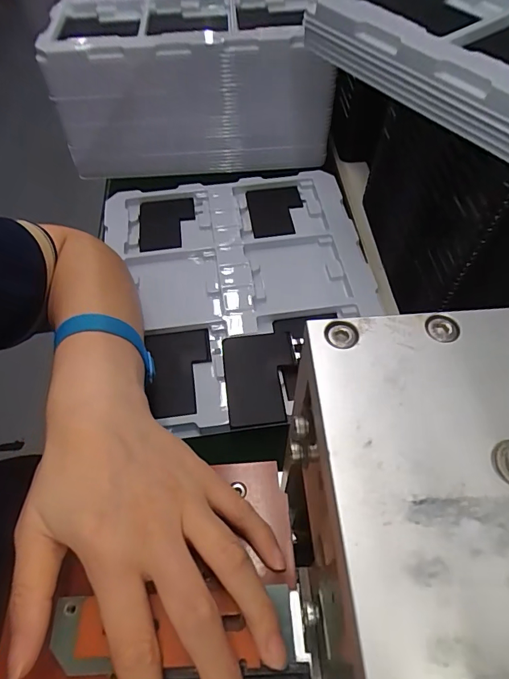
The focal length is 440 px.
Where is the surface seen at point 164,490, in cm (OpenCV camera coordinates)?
(-4.2, 7.1, 20.4)

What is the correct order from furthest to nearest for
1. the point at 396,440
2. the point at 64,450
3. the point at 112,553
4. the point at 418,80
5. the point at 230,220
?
the point at 230,220 > the point at 418,80 > the point at 64,450 > the point at 112,553 > the point at 396,440

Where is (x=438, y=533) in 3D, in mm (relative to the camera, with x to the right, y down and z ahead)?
(41, 43, 98)

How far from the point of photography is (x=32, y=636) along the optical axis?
0.575ft

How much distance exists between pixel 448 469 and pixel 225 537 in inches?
4.70

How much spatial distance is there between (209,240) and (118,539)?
36.1 centimetres

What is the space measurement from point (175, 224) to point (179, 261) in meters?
0.058

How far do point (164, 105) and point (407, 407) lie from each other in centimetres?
53.0

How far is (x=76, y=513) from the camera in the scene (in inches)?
7.61

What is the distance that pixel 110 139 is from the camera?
556mm

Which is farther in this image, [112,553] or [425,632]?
[112,553]

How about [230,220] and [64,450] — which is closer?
[64,450]

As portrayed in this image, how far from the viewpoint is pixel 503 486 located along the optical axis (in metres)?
0.104

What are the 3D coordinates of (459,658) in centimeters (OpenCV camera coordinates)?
(4.0, 6.3, 8.6)

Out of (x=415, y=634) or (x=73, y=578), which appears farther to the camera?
(x=73, y=578)

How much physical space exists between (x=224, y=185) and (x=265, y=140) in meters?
0.079

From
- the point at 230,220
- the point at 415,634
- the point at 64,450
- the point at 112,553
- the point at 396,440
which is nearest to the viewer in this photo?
the point at 415,634

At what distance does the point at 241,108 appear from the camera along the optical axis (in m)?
0.555

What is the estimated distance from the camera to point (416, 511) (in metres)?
0.101

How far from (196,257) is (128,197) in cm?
12.9

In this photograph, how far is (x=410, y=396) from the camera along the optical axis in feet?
0.381

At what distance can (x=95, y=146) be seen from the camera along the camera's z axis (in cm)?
55.7

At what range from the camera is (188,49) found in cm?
47.3
